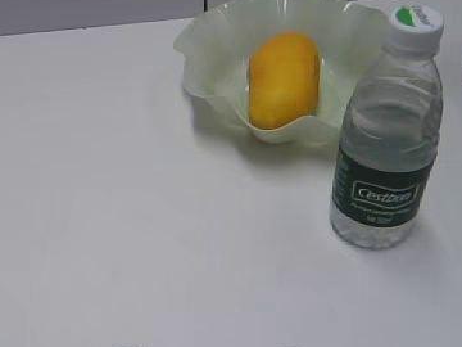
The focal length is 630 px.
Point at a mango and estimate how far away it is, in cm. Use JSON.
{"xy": [284, 70], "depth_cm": 52.8}
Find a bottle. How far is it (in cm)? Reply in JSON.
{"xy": [389, 138], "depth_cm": 38.9}
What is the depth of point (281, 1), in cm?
61.4
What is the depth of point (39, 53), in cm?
64.9
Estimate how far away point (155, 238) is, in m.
0.469
